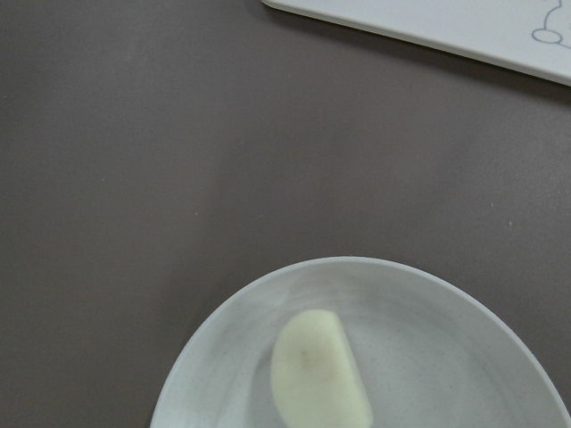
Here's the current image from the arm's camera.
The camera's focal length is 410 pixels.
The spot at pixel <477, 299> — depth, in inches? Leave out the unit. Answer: 9.0
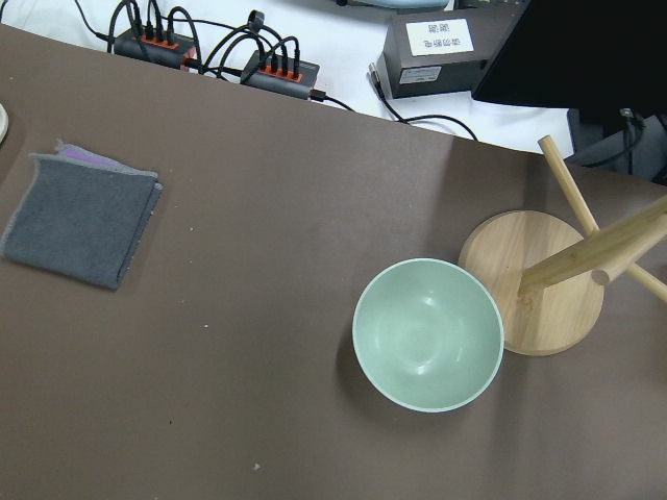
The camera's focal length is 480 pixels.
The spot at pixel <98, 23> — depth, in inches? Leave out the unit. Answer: 26.1
